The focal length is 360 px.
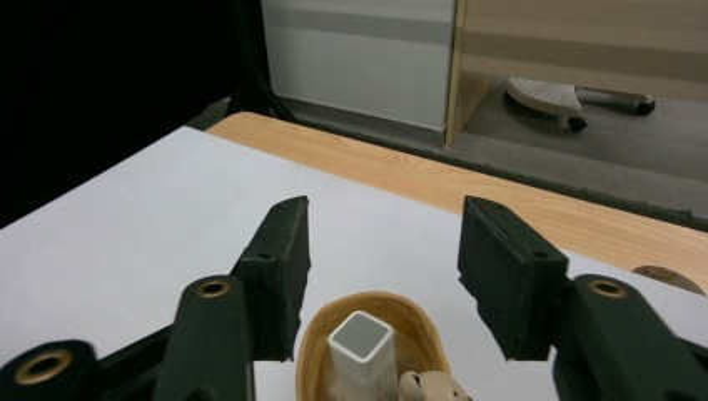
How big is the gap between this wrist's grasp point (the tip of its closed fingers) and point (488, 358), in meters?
0.167

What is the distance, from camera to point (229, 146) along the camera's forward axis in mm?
449

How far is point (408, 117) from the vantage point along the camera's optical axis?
4.874 feet

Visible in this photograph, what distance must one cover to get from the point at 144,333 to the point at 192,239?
0.092 metres

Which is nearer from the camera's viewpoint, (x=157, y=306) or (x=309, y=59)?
(x=157, y=306)

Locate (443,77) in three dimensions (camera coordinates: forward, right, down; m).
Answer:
(1.316, 0.327, -0.444)

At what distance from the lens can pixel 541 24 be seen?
108.9 centimetres

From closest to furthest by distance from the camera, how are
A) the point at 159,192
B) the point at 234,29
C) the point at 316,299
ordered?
the point at 316,299 < the point at 159,192 < the point at 234,29

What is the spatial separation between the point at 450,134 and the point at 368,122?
14.08 inches

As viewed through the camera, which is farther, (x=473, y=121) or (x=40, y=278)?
(x=473, y=121)

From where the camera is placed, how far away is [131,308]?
0.917ft

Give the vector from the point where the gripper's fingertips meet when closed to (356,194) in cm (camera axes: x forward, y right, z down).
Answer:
(24.9, -0.6, -1.2)

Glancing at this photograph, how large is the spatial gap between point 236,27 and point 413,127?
0.764m

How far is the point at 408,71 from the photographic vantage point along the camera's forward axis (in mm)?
1359

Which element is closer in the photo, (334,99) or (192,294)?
(192,294)

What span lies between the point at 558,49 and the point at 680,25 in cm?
27.7

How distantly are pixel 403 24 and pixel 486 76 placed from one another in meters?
0.605

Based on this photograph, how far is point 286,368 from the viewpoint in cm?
23.4

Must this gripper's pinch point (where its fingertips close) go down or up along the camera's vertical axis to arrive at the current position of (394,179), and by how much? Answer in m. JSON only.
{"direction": "up", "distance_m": 0.029}

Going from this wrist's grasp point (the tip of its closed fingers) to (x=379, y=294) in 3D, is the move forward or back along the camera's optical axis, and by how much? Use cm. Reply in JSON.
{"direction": "forward", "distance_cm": 6.9}

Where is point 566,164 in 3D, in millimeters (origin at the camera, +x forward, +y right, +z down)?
(1350, 798, -133)

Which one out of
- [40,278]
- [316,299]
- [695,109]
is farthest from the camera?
[695,109]

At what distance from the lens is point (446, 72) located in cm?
129.8

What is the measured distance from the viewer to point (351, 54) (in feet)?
4.680

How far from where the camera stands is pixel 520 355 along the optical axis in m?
0.076

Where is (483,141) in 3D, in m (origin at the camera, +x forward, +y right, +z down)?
(1.506, 0.540, -0.245)

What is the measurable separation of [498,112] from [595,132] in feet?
1.298
